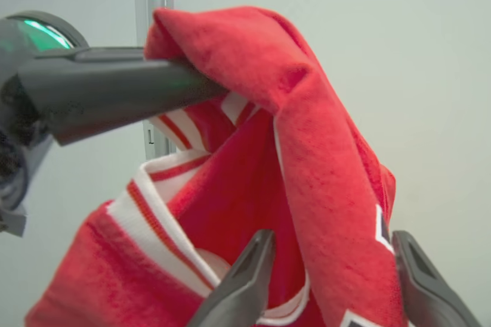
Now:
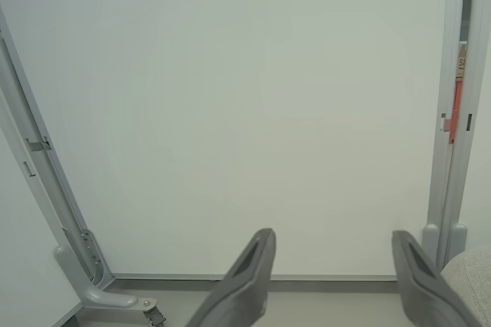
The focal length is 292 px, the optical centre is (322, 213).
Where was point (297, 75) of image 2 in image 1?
[418, 118]
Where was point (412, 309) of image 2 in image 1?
on the gripper
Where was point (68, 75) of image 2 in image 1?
hidden
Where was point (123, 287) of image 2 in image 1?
hidden
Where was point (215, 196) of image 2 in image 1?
hidden
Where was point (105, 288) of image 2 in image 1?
hidden
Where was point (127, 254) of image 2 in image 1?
hidden
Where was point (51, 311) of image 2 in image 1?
hidden
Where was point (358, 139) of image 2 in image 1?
[461, 197]
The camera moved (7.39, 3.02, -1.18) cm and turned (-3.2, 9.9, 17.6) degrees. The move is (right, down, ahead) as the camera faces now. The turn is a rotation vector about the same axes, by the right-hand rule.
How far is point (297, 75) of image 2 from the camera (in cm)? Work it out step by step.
In image 1: (418, 118)
Lens distortion: small
With the camera's turn undone = (418, 118) rotated by (3.2, -9.9, -17.6) degrees = (332, 86)
Parallax in x = 332 - 297 = 35 px
Pixels from centre = 332 - 322 = 10 px
Depth = (focal length × move right - pixels from centre × move ahead) / parallax = (292 × 7.39 - 10 × (-1.18)) / 35 = (2157.88 - (-11.8)) / 35 = 2169.68 / 35 = 62.0 cm
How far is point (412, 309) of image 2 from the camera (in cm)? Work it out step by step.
In image 1: it moves with the camera, so can't triangulate
Estimated depth ≈ 8.6 cm
